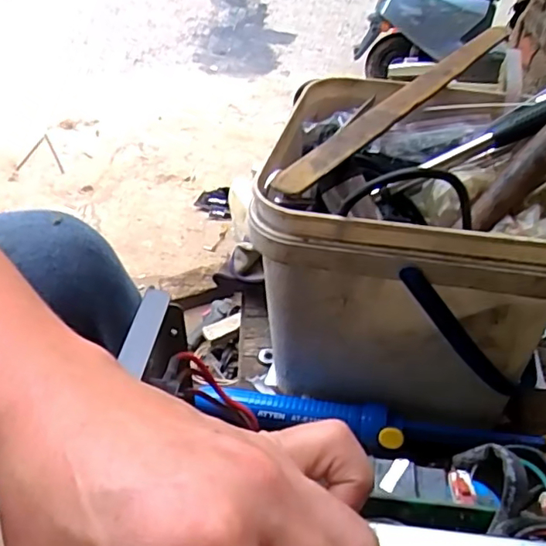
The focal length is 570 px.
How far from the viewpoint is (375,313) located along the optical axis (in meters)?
0.37

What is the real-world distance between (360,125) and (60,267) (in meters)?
0.21

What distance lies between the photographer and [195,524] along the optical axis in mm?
137

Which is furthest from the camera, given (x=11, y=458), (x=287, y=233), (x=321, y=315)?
(x=321, y=315)

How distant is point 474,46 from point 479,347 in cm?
26.6

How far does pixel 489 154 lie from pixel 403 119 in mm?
66

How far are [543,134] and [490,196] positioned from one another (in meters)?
0.05

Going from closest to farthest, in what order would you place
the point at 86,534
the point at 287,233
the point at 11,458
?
the point at 86,534 → the point at 11,458 → the point at 287,233

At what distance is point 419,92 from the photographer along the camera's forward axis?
0.42 meters

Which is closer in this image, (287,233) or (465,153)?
(287,233)

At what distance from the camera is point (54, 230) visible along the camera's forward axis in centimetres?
31.5

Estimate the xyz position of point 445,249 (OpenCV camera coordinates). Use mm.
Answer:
(97, -13, 320)

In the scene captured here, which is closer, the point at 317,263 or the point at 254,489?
the point at 254,489

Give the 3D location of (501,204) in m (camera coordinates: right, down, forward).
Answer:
(0.147, -0.044, 0.367)

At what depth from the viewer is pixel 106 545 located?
5.48 inches

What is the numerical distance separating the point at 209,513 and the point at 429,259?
0.732 ft

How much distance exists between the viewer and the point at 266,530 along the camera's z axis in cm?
14.9

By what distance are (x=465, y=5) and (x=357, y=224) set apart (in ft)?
6.64

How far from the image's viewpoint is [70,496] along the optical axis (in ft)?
0.48

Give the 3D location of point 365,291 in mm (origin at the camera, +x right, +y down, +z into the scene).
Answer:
(57, 11, 351)

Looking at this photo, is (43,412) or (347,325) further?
(347,325)

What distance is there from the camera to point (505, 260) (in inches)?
12.34

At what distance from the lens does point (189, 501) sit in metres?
0.14
